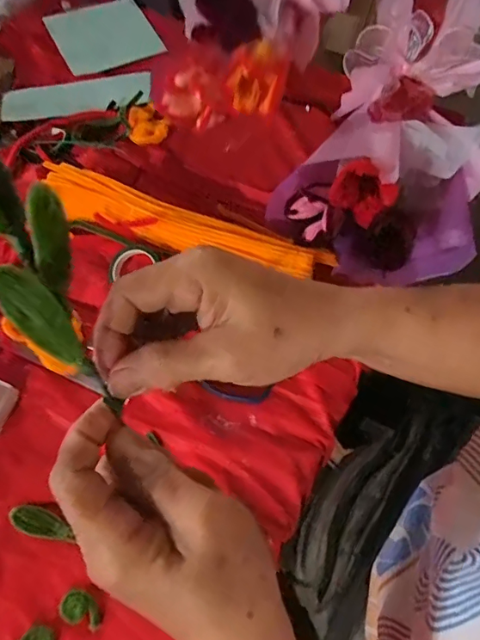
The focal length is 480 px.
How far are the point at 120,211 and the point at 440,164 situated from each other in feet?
1.08

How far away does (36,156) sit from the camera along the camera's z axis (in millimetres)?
568

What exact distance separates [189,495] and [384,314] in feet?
0.43

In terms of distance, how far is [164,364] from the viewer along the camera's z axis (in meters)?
0.22

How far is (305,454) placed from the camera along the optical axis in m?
0.43

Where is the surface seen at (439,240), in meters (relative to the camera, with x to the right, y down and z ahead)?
(0.198, -0.079, 0.476)

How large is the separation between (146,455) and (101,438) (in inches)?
0.83

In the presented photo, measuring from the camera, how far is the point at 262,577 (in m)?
0.20

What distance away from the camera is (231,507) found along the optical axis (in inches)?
8.13

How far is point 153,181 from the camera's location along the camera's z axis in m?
0.57

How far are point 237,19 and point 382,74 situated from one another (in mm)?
174

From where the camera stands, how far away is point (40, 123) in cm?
59.0

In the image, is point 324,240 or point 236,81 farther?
point 324,240

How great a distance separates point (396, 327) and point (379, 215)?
26.3 centimetres

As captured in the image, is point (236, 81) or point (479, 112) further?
point (479, 112)

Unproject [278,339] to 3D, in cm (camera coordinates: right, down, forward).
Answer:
(1.7, 0.9, 21.8)

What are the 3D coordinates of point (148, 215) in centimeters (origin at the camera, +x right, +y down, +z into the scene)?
(-9.4, -10.7, 49.1)

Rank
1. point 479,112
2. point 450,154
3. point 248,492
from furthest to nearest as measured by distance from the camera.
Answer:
1. point 479,112
2. point 450,154
3. point 248,492

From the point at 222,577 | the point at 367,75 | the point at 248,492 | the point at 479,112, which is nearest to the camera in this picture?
the point at 222,577

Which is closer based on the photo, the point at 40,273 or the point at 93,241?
the point at 40,273

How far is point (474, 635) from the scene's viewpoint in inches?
8.15

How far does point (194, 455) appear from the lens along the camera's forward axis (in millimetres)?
418

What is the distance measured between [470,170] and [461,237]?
0.223ft
